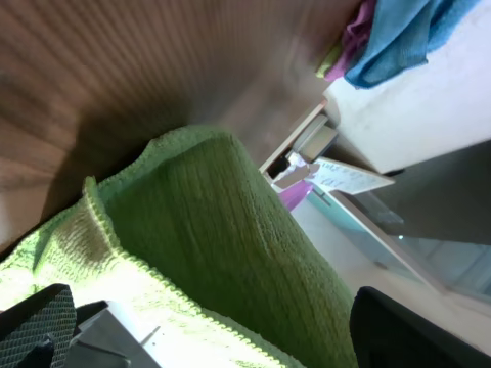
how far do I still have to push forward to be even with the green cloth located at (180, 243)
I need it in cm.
9.0 centimetres in the pointing direction.

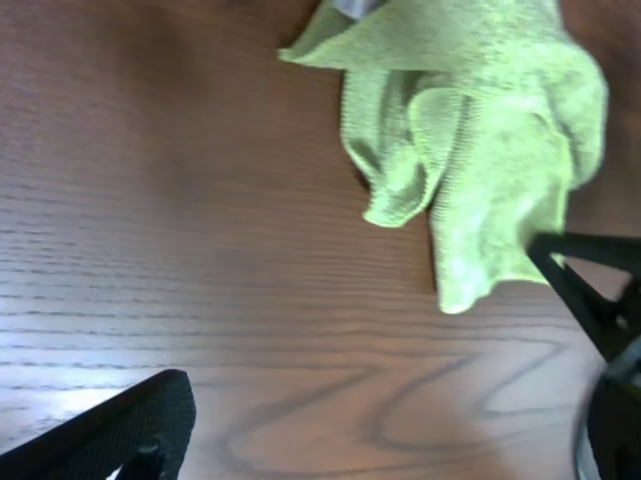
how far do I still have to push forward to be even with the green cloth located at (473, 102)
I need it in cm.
14.4 centimetres in the pointing direction.

